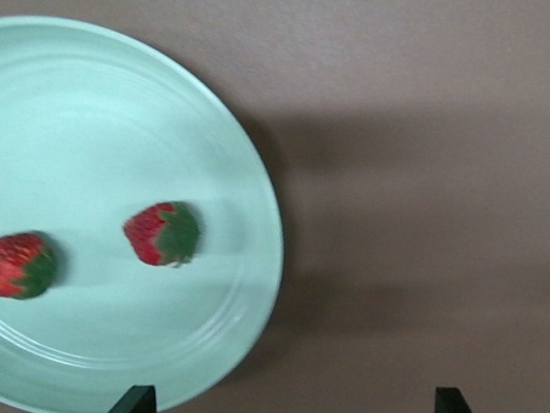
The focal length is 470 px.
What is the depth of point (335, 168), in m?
0.239
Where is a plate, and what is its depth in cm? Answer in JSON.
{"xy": [71, 128], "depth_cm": 22.5}
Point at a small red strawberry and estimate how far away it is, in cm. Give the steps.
Position in the image: (162, 232)
Opposite edges: (136, 252), (195, 220)
Apparent size = sqrt((195 - 136)^2 + (252 - 220)^2) = 67 px
Real size ≈ 3.1 cm
Distance = focal length * real size / apparent size = 470 * 3.1 / 67 = 21.7 cm
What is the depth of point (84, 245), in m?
0.243
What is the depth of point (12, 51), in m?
0.205
